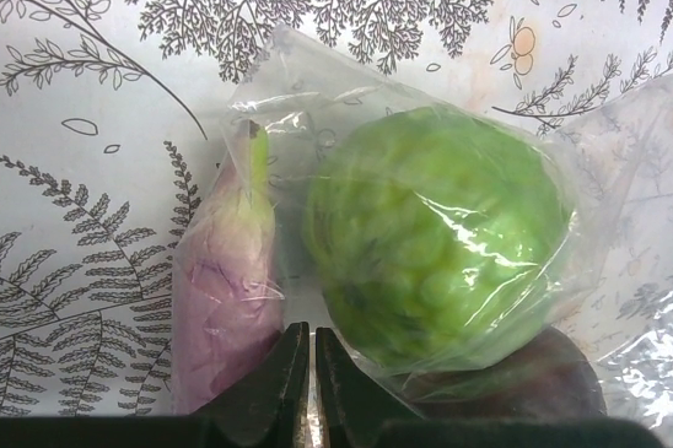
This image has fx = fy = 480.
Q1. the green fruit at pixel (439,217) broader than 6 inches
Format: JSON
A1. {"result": false}

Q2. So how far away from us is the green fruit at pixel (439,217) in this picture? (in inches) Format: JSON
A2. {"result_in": 4.4}

